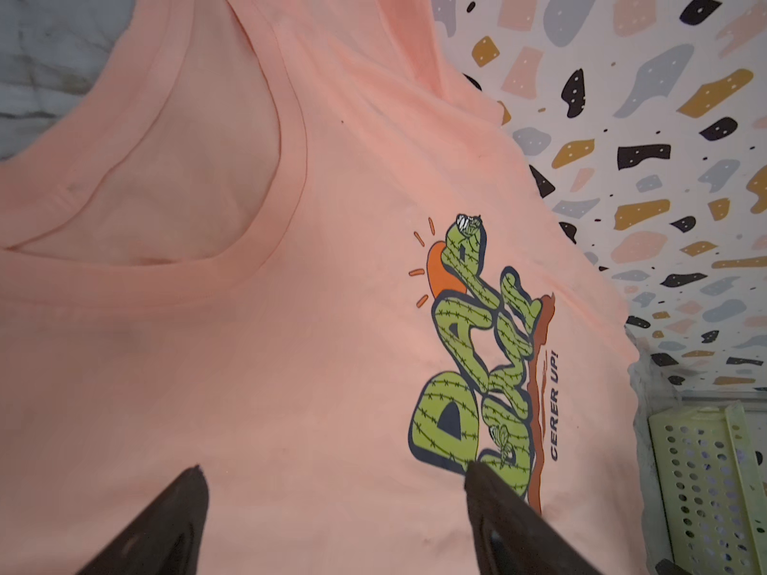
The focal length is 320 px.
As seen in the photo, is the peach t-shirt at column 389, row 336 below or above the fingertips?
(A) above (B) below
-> A
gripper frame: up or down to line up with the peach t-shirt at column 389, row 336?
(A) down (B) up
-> A
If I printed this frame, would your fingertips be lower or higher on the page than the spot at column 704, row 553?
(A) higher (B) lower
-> A
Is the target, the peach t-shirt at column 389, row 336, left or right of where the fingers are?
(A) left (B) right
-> B
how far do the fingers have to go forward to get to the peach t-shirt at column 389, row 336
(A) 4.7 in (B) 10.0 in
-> A
